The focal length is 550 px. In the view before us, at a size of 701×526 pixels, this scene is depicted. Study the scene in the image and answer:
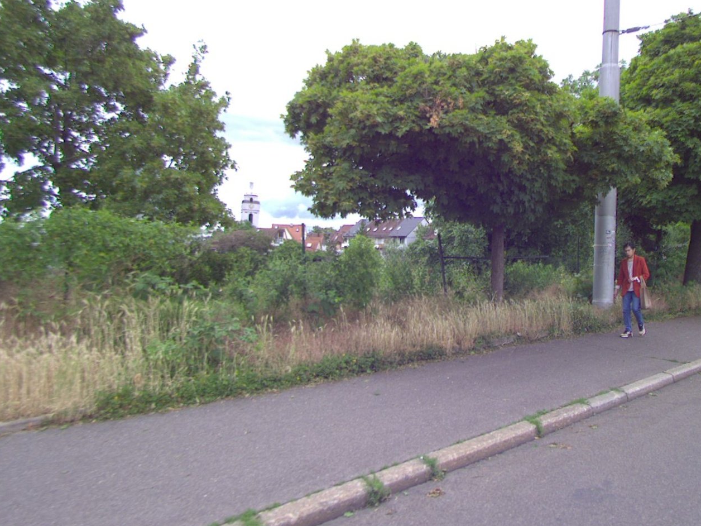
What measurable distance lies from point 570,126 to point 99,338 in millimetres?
6146

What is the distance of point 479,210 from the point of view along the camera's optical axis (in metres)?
8.37

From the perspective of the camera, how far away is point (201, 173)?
12.7 m

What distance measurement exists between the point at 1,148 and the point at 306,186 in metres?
10.8

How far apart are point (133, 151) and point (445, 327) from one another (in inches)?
317

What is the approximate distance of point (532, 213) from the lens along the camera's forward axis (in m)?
8.06

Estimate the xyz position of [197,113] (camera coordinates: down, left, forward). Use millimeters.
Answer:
(-3226, 3386, 12806)

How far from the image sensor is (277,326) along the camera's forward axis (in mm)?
7010

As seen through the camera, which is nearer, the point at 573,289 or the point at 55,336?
the point at 55,336

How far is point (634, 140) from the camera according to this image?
7513mm

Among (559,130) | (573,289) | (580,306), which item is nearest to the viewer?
(559,130)

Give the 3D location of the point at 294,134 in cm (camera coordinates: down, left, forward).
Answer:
(-173, 77, 783)

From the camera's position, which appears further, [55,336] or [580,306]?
[580,306]

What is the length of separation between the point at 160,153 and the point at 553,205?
28.0 feet

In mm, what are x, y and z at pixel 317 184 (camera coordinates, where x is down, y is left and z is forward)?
(-932, 383, 6885)

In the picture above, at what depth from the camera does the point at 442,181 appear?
755cm

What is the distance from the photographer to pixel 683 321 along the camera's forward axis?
10301 mm

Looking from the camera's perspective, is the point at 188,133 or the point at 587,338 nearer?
the point at 587,338

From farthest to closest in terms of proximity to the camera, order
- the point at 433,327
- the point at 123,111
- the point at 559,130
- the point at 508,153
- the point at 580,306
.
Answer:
the point at 123,111 → the point at 580,306 → the point at 433,327 → the point at 559,130 → the point at 508,153

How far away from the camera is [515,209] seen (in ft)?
26.5

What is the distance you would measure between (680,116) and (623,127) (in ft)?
13.1

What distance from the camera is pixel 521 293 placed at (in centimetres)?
1009

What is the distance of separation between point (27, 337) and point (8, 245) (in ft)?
2.68
